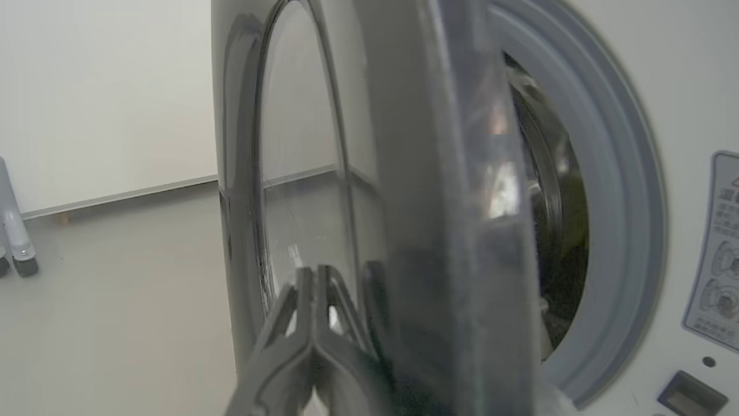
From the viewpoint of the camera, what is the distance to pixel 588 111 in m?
0.22

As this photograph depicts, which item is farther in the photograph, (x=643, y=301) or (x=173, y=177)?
(x=173, y=177)

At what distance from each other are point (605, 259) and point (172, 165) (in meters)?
1.24

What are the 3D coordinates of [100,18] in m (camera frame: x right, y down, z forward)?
(-0.643, -0.457, 0.967)

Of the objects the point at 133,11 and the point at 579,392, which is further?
the point at 133,11

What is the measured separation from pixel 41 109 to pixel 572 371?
4.006ft

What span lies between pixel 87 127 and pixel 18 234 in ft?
1.05

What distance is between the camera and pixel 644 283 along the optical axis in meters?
0.21

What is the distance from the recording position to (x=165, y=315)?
0.86 meters

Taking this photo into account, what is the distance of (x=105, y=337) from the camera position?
777mm

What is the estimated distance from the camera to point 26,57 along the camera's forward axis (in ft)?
3.00

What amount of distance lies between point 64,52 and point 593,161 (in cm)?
116.6

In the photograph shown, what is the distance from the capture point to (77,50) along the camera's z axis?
0.97 metres

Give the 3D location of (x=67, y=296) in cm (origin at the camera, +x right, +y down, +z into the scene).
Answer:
(-65.6, 19.1, 85.4)

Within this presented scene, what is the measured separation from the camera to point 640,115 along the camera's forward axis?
205 millimetres

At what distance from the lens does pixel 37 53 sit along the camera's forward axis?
0.92 m

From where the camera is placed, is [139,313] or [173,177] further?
[173,177]
